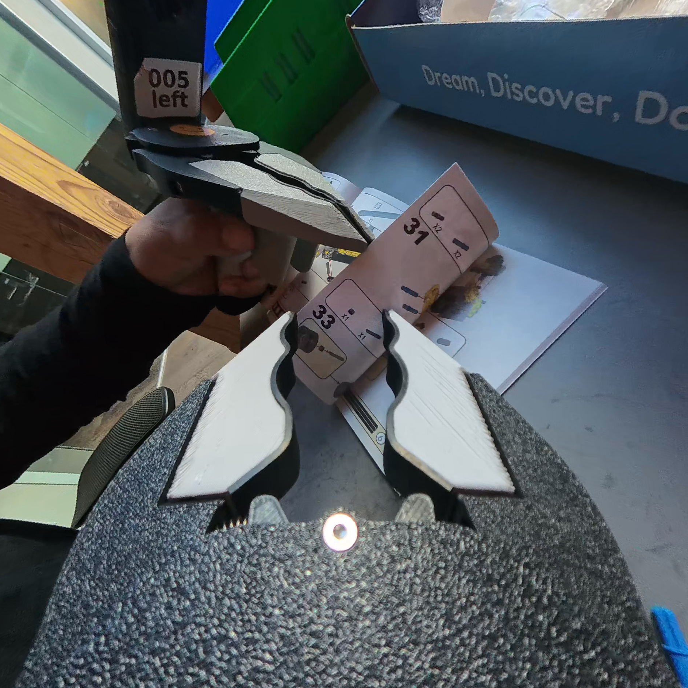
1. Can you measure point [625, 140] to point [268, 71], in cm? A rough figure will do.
31 cm
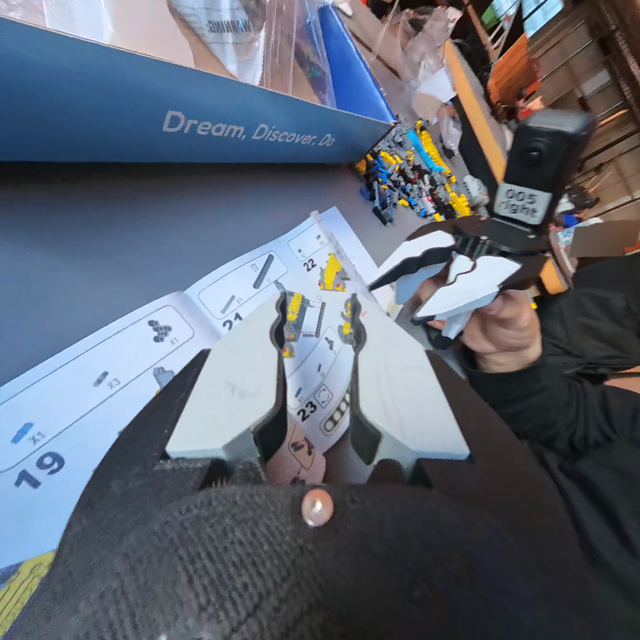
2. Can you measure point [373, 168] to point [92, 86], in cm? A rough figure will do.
30 cm
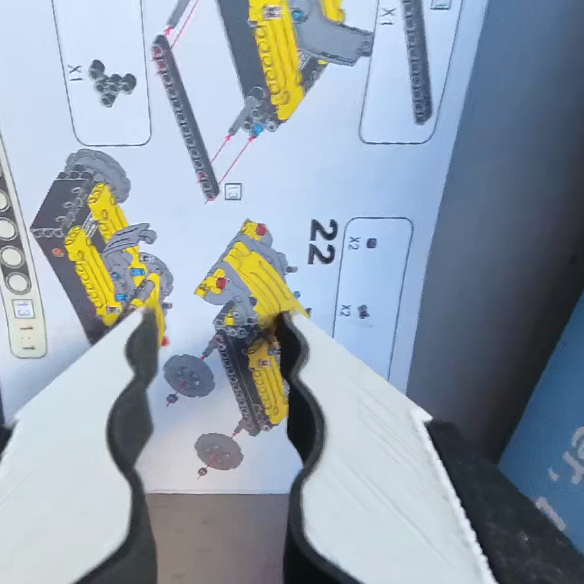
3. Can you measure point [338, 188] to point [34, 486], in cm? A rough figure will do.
10 cm
